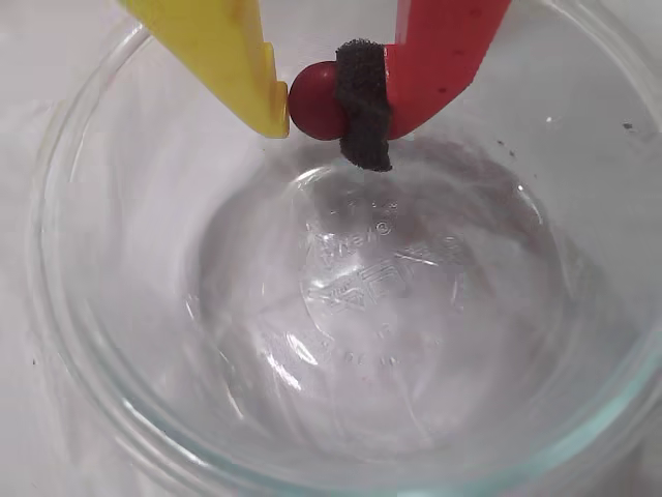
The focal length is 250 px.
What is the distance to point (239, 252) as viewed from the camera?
123 mm

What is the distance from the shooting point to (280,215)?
4.83 inches

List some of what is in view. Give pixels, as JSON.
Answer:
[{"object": "dark red medicine ball", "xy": [313, 99]}, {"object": "clear glass dish", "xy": [83, 343]}]

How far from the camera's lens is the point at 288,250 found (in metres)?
0.122

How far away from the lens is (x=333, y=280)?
0.392 ft

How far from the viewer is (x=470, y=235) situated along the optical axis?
0.120 meters

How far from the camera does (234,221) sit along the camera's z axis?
0.406 feet

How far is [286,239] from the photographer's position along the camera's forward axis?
0.402 feet

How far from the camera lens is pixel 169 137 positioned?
117 millimetres
